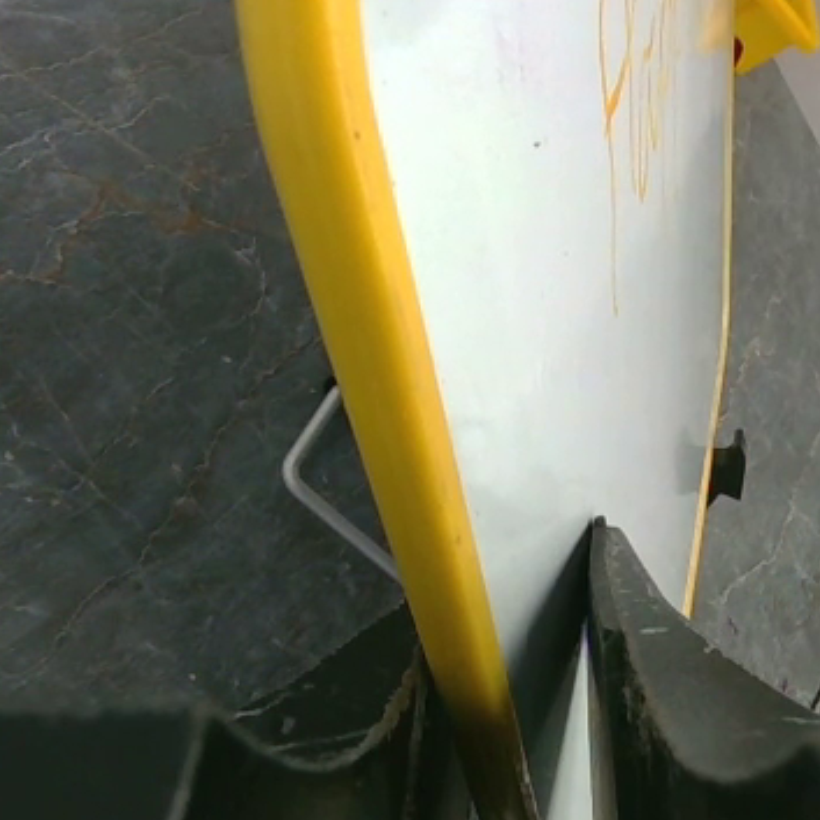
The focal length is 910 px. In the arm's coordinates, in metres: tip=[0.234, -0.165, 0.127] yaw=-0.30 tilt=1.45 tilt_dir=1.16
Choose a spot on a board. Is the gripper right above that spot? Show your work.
Board: pixel (488, 59)
Spot straight below the gripper: (527, 551)
Error right in the picture ≈ -0.057 m
Error up in the picture ≈ 0.015 m
Picture right, in the arm's axes = (cos(yaw), sin(yaw)) = (cos(-0.30), sin(-0.30)) = (0.955, -0.296)
Picture up, in the arm's axes = (-sin(yaw), cos(yaw)) = (0.296, 0.955)
Move = error right × picture right + error up × picture up = -0.057 × (0.955, -0.296) + 0.015 × (0.296, 0.955) = (-0.050, 0.031) m
Target = tip + move = (0.234, -0.165) + (-0.050, 0.031) = (0.184, -0.134) m
Length of the move = √((-0.050)² + 0.031²) = 0.059 m
Lined up (within 0.02 m)? 0.059 ≥ 0.02, so no
